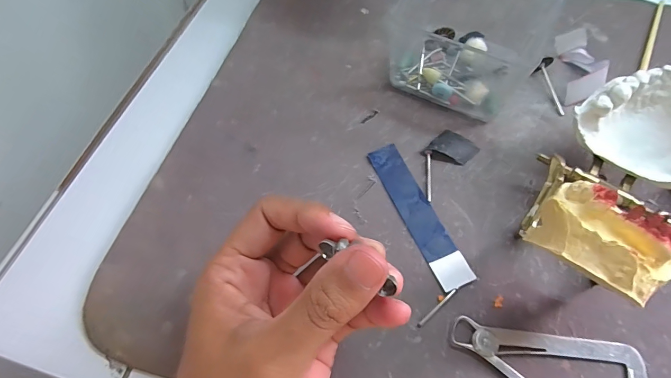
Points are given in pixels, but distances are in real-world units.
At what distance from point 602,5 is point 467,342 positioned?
330 mm

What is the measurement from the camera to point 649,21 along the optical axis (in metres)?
0.32

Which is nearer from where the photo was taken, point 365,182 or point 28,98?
point 365,182

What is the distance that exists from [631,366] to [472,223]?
10.6 centimetres

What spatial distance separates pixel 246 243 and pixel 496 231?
0.16m

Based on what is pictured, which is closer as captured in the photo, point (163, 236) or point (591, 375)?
point (591, 375)

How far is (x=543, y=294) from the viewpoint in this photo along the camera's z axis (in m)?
0.21

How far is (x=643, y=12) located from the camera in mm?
330

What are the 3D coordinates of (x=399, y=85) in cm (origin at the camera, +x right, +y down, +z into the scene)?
(4.9, -7.9, 28.4)

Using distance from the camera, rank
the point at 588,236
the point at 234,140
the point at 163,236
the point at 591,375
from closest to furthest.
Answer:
the point at 588,236, the point at 591,375, the point at 163,236, the point at 234,140

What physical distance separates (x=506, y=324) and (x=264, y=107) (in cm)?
21.6

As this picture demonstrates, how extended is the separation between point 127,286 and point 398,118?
20.9 centimetres

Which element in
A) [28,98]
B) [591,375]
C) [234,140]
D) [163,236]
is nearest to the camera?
[591,375]

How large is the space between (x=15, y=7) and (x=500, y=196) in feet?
1.56

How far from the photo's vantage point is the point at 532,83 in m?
0.29

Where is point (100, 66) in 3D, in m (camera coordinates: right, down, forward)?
(-0.318, -0.166, 0.505)

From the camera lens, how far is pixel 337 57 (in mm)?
308

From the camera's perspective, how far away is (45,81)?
439mm

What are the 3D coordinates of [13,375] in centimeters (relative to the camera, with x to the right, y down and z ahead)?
(-41.4, 23.9, 48.0)

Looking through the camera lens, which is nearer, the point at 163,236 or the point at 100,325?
the point at 100,325

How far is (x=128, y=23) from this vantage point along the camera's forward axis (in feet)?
1.71

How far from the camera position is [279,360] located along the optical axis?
0.427 feet

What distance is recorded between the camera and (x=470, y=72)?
0.920ft
